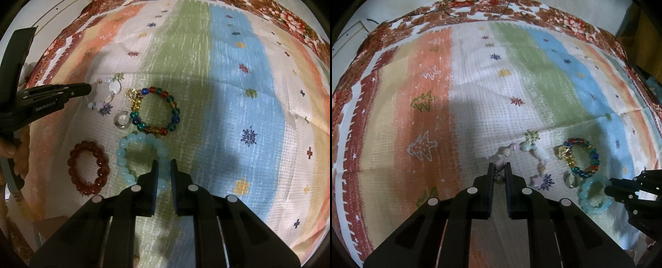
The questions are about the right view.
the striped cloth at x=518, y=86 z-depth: 0.186 meters
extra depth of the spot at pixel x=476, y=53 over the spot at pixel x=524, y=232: 0.105 meters
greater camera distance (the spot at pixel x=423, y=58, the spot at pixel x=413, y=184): the spot at pixel x=423, y=58
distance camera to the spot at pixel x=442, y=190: 0.117 meters
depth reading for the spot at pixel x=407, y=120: 0.141 meters
